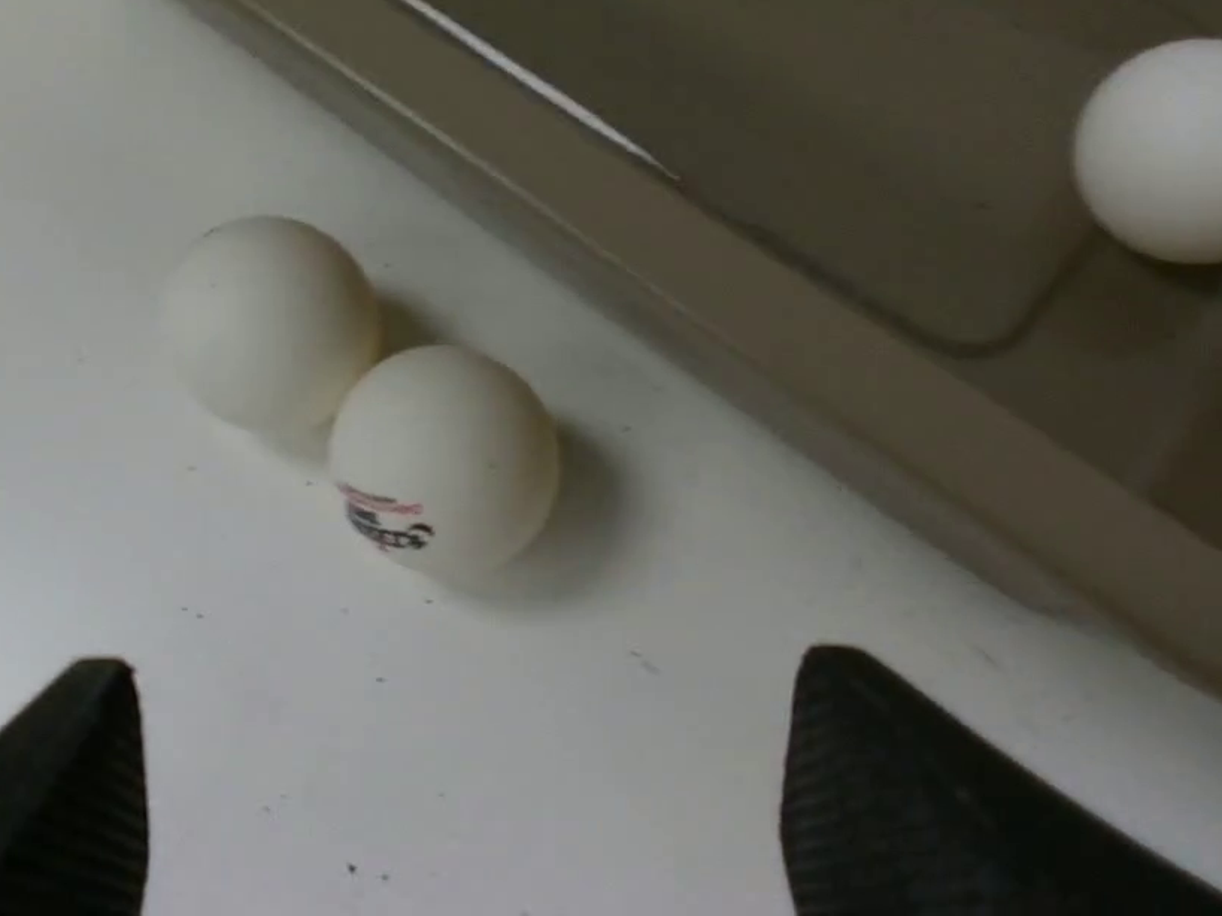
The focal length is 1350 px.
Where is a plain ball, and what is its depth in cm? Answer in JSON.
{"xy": [269, 321], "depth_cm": 23.7}
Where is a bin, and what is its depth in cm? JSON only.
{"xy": [702, 321], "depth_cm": 17.3}
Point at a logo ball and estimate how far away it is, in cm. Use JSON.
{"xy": [443, 461], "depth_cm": 22.3}
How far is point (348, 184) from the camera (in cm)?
29.1
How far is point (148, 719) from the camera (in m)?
0.24
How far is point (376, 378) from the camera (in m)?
0.24
